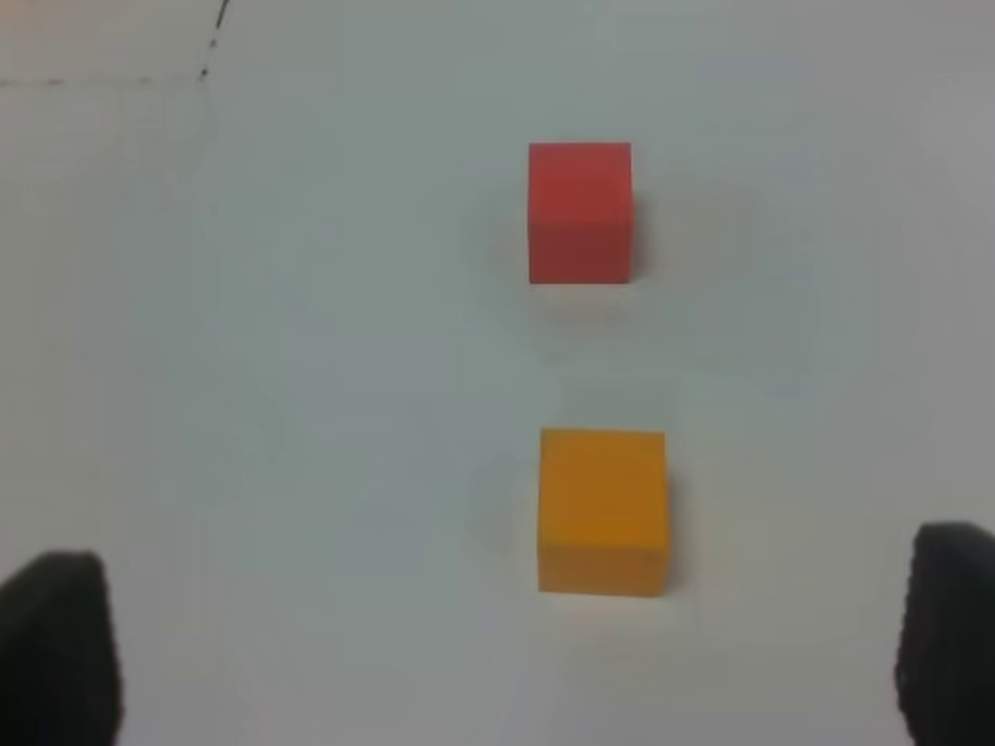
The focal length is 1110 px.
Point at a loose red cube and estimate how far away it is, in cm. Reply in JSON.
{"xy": [580, 210], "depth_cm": 41.7}
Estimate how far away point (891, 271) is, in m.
0.44
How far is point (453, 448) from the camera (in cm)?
40.3
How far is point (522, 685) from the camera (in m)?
0.35
